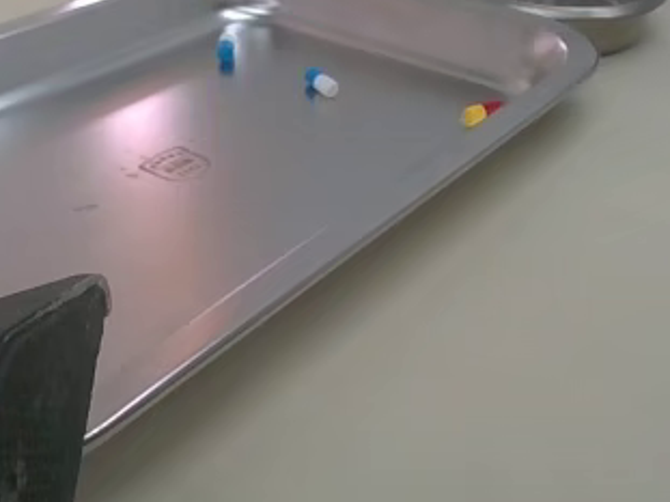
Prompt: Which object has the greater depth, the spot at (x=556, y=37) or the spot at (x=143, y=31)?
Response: the spot at (x=143, y=31)

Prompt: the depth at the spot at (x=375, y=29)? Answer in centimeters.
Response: 39.3 centimeters

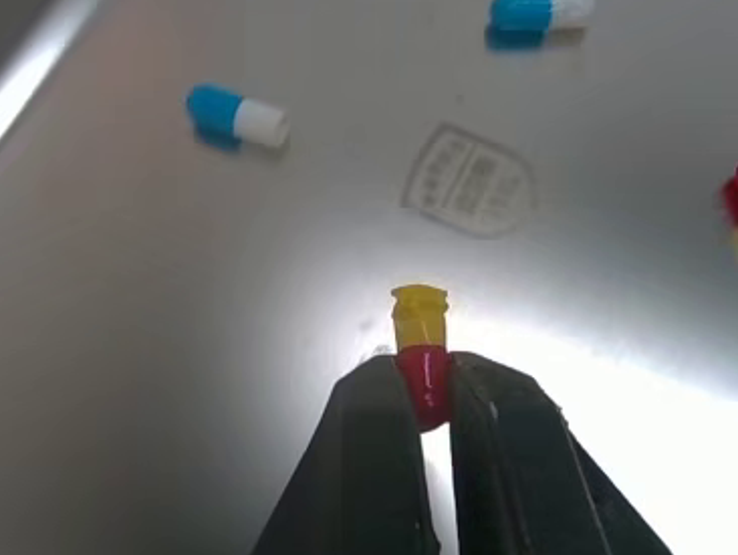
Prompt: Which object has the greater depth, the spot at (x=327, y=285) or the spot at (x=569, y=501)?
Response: the spot at (x=327, y=285)

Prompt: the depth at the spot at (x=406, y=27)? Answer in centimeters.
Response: 16.7 centimeters

